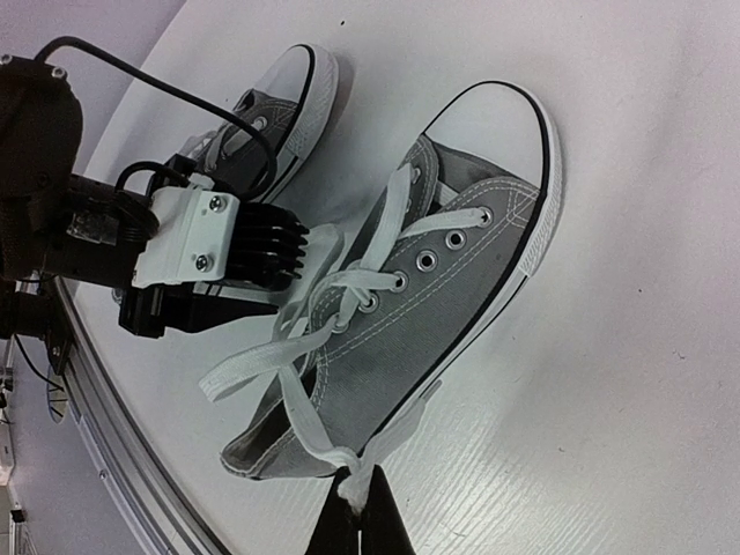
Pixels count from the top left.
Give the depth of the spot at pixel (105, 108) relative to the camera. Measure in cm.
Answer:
54.7
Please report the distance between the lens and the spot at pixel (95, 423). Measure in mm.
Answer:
364
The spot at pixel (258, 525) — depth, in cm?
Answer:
24.9
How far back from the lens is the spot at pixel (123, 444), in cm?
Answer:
33.3
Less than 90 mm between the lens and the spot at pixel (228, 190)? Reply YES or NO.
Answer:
NO.
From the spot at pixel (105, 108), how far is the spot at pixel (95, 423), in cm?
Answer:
51.2
